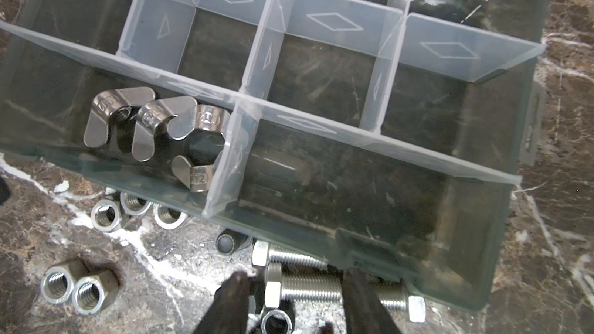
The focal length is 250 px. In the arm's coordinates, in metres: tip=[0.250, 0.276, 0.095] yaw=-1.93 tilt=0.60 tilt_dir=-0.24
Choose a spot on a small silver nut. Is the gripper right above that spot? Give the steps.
Small silver nut: pixel (64, 275)
Where the gripper would land: (300, 252)
Gap right in the image ≈ -0.174 m
Gap up in the image ≈ -0.028 m
Image right, in the arm's axes = (cos(yaw), sin(yaw)) = (cos(-1.93), sin(-1.93)) = (-0.352, -0.936)
Image up, in the arm's axes = (-sin(yaw), cos(yaw)) = (0.936, -0.352)
Move = gap right × image right + gap up × image up = -0.174 × (-0.352, -0.936) + (-0.028) × (0.936, -0.352) = (0.035, 0.173) m
Target = tip + move = (0.250, 0.276) + (0.035, 0.173) = (0.285, 0.449) m
Distance to move = √(0.035² + 0.173²) = 0.177 m
Lined up (within 0.02 m)? 0.177 ≥ 0.02, so no
